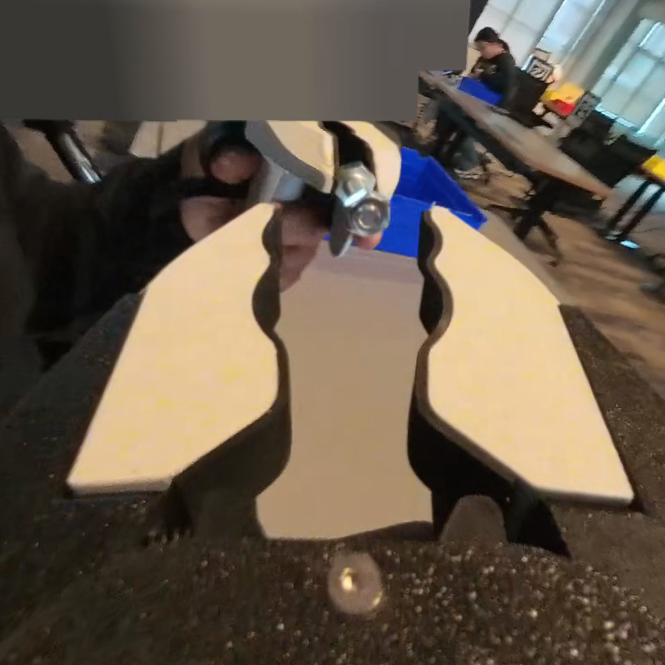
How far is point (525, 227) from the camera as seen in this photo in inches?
115.97

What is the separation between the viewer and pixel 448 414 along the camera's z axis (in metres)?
0.073

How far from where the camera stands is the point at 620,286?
3.689 metres

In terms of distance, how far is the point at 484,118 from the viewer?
2764 millimetres

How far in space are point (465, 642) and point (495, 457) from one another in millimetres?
23

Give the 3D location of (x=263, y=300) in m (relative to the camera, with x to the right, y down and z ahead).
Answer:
(-0.014, -0.008, 0.099)

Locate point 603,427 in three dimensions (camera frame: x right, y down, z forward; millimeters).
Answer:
(38, 12, 70)

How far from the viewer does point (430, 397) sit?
75 millimetres

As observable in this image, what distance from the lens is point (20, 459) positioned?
69mm

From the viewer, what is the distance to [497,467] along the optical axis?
6.7 centimetres

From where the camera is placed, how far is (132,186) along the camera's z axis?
29.0 centimetres

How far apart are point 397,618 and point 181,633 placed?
0.066ft

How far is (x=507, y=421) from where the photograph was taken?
7.1 centimetres

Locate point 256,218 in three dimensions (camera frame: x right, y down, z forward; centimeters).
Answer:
(-1.8, -2.8, 11.2)
